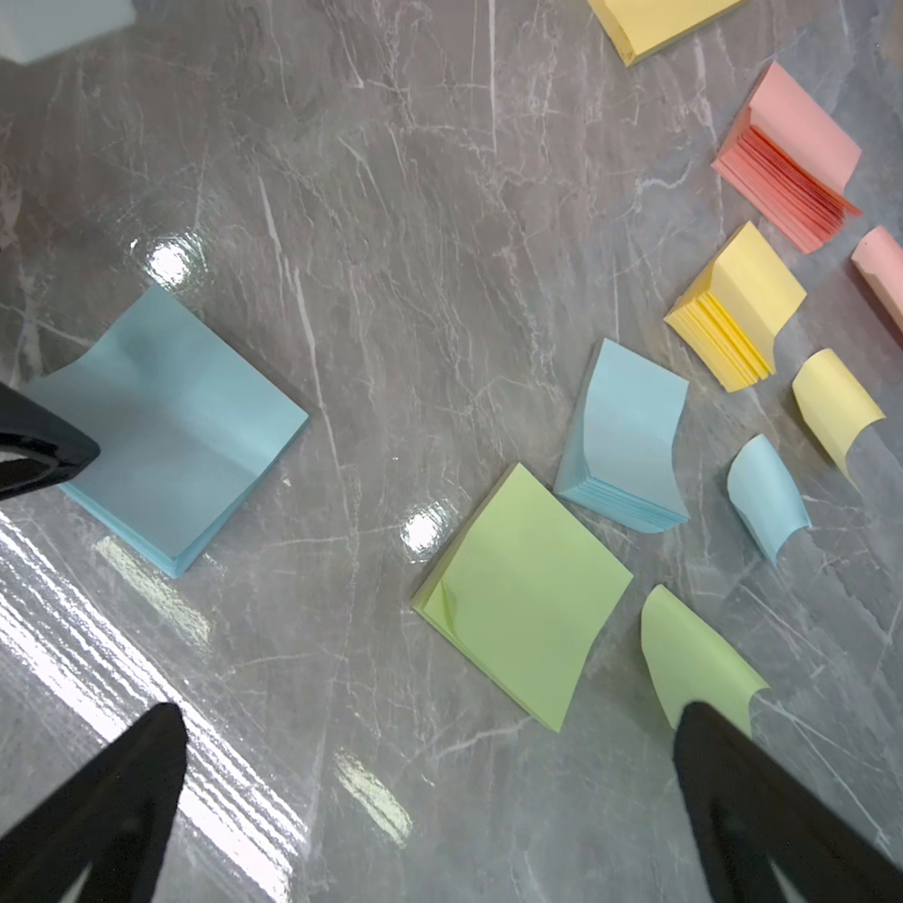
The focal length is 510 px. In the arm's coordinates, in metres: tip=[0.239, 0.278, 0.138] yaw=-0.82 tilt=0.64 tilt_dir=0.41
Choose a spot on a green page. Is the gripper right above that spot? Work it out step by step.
Green page: pixel (519, 594)
Where the gripper would land: (363, 608)
Offset right in the picture ≈ 0.067 m
Offset up in the picture ≈ 0.006 m
Picture right, in the arm's axes = (cos(yaw), sin(yaw)) = (cos(-0.82), sin(-0.82)) = (0.682, -0.731)
Picture up, in the arm's axes = (-sin(yaw), cos(yaw)) = (0.731, 0.682)
Move = offset right × picture right + offset up × picture up = 0.067 × (0.682, -0.731) + 0.006 × (0.731, 0.682) = (0.050, -0.045) m
New position = tip + move = (0.239, 0.278) + (0.050, -0.045) = (0.289, 0.233) m
Distance to move = √(0.050² + (-0.045)²) = 0.067 m
Lined up (within 0.02 m)? 0.067 ≥ 0.02, so no
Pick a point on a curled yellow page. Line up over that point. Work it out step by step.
Curled yellow page: pixel (840, 408)
Where the gripper would land: (363, 608)
Offset right in the picture ≈ 0.271 m
Offset up in the picture ≈ 0.095 m
Picture right, in the arm's axes = (cos(yaw), sin(yaw)) = (cos(-0.82), sin(-0.82)) = (0.682, -0.731)
Picture up, in the arm's axes = (-sin(yaw), cos(yaw)) = (0.731, 0.682)
Move = offset right × picture right + offset up × picture up = 0.271 × (0.682, -0.731) + 0.095 × (0.731, 0.682) = (0.254, -0.133) m
New position = tip + move = (0.239, 0.278) + (0.254, -0.133) = (0.493, 0.145) m
Distance to move = √(0.254² + (-0.133)²) = 0.287 m
Lined up before moving (within 0.02 m)? 0.287 ≥ 0.02, so no
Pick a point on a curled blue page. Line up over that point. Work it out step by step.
Curled blue page: pixel (765, 497)
Where the gripper would land: (363, 608)
Offset right in the picture ≈ 0.213 m
Offset up in the picture ≈ 0.048 m
Picture right, in the arm's axes = (cos(yaw), sin(yaw)) = (cos(-0.82), sin(-0.82)) = (0.682, -0.731)
Picture up, in the arm's axes = (-sin(yaw), cos(yaw)) = (0.731, 0.682)
Move = offset right × picture right + offset up × picture up = 0.213 × (0.682, -0.731) + 0.048 × (0.731, 0.682) = (0.180, -0.123) m
New position = tip + move = (0.239, 0.278) + (0.180, -0.123) = (0.419, 0.155) m
Distance to move = √(0.180² + (-0.123)²) = 0.218 m
Lined up before moving (within 0.02 m)? 0.218 ≥ 0.02, so no
